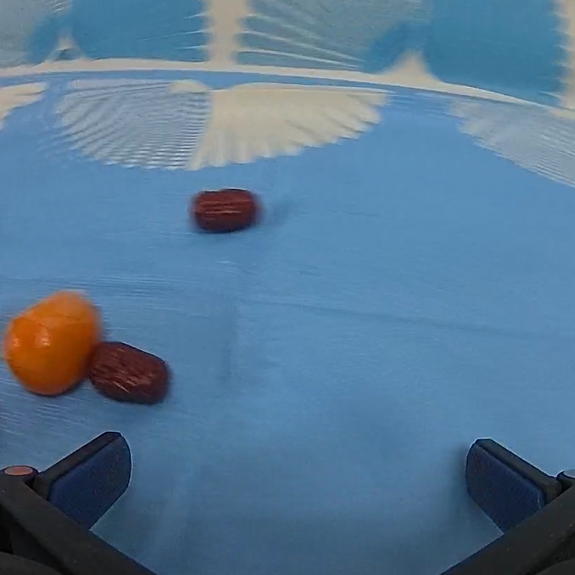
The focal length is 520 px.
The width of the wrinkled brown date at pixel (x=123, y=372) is 20 mm.
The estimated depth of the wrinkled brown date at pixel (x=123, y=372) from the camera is 175 mm.
